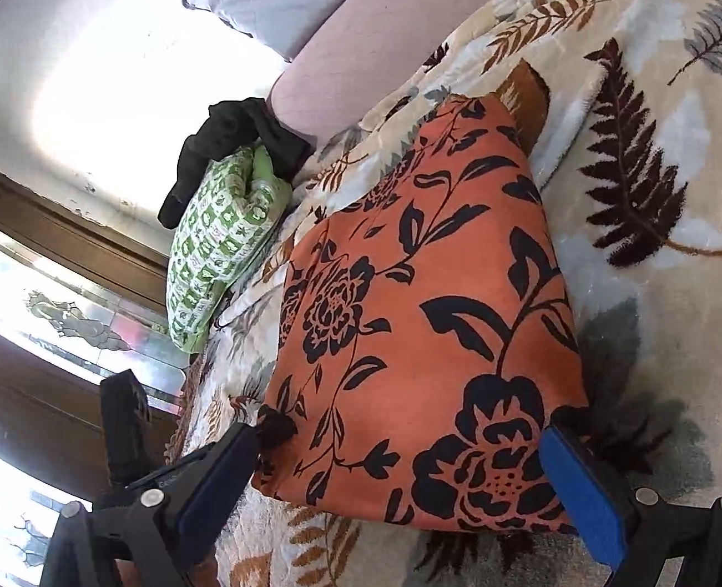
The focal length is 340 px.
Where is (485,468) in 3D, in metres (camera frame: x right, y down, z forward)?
(0.043, 0.061, 0.102)

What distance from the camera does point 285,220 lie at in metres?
0.65

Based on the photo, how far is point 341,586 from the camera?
0.16m

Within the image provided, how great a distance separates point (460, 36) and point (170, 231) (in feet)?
4.41

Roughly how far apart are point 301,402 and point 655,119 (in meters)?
0.29

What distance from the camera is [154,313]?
1180 millimetres

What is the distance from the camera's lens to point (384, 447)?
0.14 metres

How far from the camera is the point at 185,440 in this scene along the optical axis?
2.304 ft

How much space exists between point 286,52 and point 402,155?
1.449 ft

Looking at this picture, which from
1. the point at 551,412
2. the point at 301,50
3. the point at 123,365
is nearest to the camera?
the point at 551,412

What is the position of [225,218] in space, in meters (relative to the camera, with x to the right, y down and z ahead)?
(-0.252, -0.141, 0.587)

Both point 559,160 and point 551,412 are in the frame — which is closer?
point 551,412

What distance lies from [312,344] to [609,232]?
0.20 metres

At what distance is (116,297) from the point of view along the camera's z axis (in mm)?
1092

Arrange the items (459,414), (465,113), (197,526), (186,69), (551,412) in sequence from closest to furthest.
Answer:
1. (197,526)
2. (551,412)
3. (459,414)
4. (465,113)
5. (186,69)

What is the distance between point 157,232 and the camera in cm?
126.7

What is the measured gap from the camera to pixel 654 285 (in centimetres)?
10.7

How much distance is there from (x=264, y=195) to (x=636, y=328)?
586 mm

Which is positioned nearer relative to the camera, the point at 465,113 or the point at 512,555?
the point at 512,555

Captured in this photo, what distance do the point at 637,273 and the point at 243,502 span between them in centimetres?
41.7

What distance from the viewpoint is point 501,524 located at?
0.289ft

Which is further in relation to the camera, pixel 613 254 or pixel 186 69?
pixel 186 69

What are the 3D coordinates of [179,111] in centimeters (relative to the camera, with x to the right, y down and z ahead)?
(-55.9, -55.5, 82.0)
